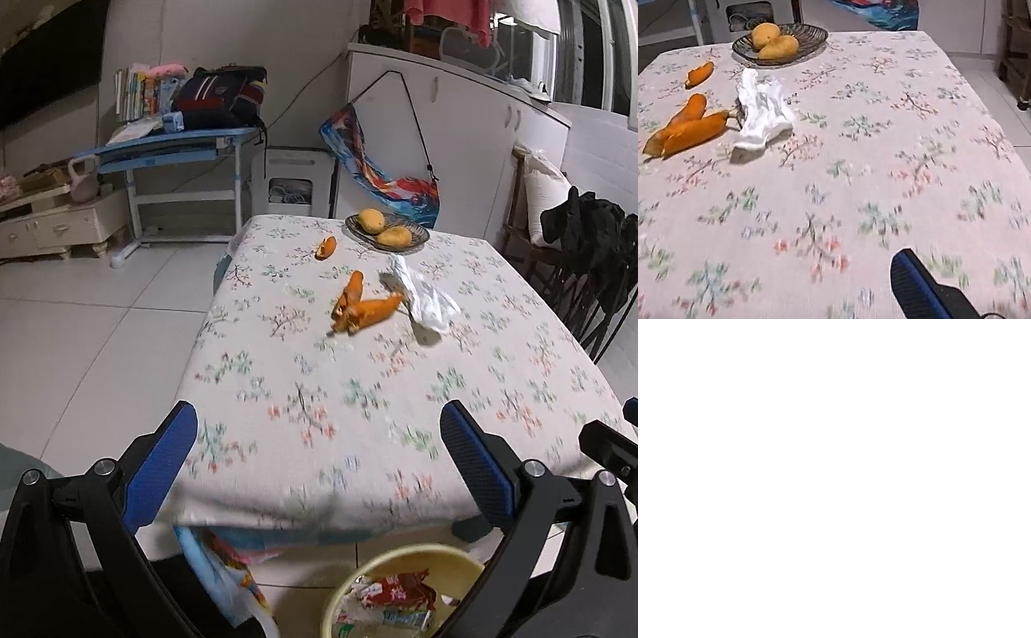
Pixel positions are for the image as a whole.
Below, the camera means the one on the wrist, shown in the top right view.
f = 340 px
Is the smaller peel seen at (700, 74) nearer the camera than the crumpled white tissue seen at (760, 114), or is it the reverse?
crumpled white tissue
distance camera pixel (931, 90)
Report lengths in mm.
389
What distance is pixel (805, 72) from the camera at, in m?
0.446
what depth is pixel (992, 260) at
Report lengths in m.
0.202
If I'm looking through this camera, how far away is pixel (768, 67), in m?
0.467
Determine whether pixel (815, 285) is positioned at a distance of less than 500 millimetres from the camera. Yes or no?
yes
